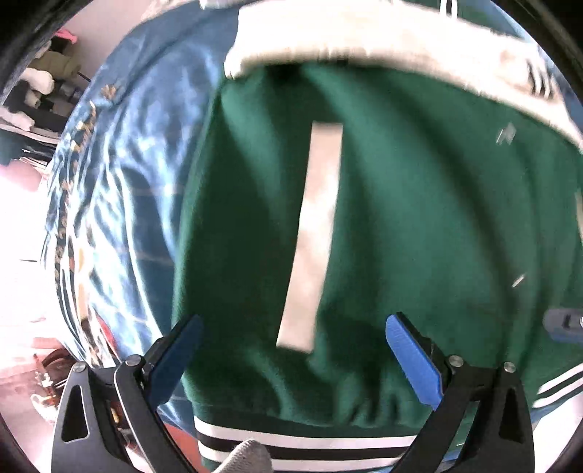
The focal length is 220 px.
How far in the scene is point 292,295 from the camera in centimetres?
15.7

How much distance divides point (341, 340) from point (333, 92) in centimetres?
20.8

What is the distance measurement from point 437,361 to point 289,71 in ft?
0.84

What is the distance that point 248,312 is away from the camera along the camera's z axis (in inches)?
6.19

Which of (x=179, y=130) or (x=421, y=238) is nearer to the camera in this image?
(x=421, y=238)

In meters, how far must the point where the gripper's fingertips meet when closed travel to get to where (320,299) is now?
0.03

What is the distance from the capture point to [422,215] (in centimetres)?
14.6

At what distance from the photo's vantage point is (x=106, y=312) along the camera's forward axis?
0.694ft

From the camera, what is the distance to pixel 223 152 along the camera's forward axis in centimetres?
17.3

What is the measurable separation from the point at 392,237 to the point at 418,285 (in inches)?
1.59

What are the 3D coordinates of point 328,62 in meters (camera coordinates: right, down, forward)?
(0.036, -0.187, 0.168)

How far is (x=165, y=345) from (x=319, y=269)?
0.11m

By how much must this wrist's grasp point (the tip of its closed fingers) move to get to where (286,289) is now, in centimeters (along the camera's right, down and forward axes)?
(-0.4, -0.4, 2.7)

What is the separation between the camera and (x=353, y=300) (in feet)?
0.49

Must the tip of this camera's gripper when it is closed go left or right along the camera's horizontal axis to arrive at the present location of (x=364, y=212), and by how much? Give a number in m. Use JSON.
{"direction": "right", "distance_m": 0.052}

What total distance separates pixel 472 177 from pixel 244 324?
0.750 feet

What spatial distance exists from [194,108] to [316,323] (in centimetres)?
26.5

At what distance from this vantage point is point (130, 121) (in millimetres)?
237

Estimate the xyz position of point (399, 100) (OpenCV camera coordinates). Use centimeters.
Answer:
(9.9, -13.4, 15.7)

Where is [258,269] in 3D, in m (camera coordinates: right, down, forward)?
(-0.025, 0.017, 0.161)

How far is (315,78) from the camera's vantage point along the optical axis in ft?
0.56

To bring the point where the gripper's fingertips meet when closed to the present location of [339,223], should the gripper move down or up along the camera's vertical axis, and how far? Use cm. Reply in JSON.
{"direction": "up", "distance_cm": 5.1}

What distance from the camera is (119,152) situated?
9.24 inches

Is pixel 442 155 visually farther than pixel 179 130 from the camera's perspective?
No
